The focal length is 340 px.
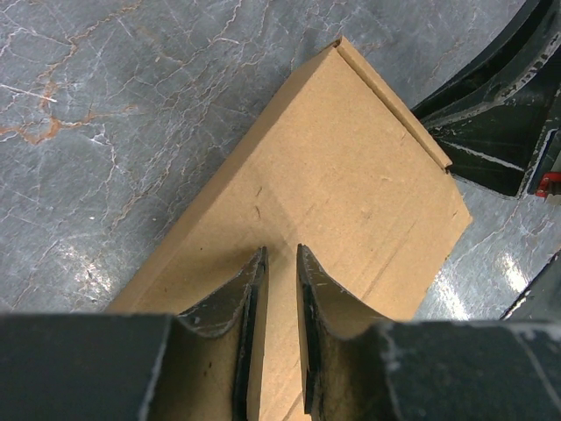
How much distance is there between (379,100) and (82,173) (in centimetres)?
14.8

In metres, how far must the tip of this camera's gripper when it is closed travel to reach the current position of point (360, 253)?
0.044

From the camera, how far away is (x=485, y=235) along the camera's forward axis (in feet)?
0.899

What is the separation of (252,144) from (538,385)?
0.135m

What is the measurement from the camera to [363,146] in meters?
0.165

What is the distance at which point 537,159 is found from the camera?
0.516 feet

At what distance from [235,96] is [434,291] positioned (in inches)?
7.79

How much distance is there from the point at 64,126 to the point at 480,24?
288 millimetres

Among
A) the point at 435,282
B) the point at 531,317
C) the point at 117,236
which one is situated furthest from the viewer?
the point at 531,317

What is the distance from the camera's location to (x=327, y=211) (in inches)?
6.33

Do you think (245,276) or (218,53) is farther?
(218,53)

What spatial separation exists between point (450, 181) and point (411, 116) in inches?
1.77

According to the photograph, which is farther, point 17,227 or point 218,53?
point 218,53

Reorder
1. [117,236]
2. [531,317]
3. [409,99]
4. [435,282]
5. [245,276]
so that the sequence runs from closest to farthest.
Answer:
[245,276]
[117,236]
[409,99]
[435,282]
[531,317]

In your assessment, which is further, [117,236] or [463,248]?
[463,248]

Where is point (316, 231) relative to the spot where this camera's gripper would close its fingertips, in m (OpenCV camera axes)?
(0.016, -0.010, 0.010)

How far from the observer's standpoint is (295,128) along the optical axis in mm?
151

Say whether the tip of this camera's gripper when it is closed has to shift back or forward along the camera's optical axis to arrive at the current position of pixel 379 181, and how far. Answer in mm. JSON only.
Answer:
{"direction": "forward", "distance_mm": 21}

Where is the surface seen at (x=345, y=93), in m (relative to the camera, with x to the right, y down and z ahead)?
(0.028, -0.055, 0.159)

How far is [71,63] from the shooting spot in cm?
16.1

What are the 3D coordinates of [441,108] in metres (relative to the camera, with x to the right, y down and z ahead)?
(0.089, -0.059, 0.196)

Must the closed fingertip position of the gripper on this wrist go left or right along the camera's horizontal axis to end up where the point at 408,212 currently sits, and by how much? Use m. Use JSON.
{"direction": "right", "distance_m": 0.066}

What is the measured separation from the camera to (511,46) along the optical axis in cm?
16.0

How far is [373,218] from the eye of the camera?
0.171 metres

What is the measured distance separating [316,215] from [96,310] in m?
0.121

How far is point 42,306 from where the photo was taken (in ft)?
0.538

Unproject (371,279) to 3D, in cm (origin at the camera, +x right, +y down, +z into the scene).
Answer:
(4.3, 3.4, 17.4)
